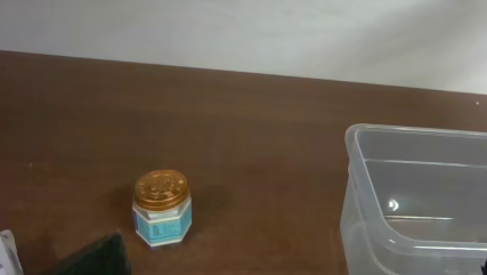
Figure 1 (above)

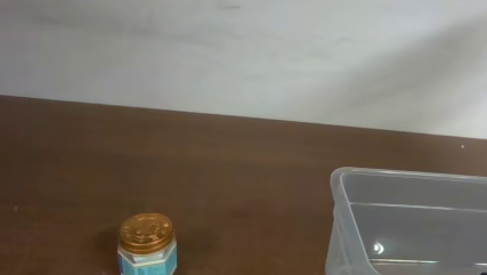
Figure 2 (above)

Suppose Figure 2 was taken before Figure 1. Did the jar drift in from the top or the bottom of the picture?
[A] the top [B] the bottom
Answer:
B
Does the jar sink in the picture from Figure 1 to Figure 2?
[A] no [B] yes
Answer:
B
